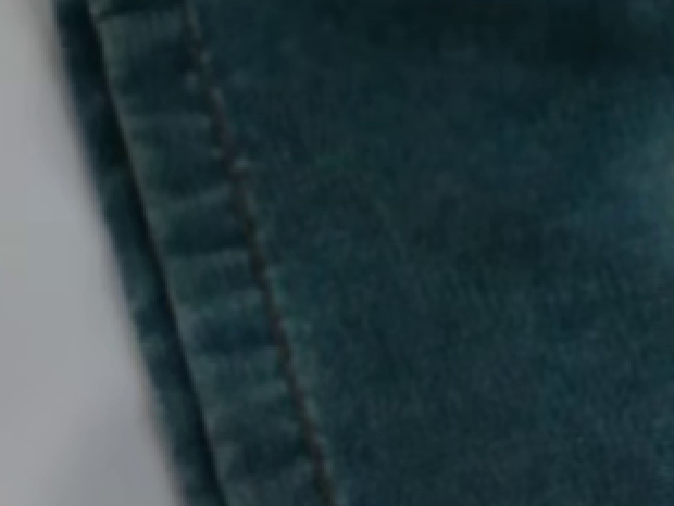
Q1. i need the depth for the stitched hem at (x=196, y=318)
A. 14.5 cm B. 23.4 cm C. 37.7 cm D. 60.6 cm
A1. B.

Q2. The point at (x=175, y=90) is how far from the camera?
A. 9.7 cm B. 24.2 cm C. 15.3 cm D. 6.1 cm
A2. B.

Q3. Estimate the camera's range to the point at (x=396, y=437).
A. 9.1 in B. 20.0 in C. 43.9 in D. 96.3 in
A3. A.

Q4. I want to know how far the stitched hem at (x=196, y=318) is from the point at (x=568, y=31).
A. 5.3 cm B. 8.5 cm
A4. B.

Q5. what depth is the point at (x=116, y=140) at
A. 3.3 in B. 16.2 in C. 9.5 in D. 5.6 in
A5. C.

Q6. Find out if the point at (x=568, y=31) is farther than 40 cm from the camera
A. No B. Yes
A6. A.

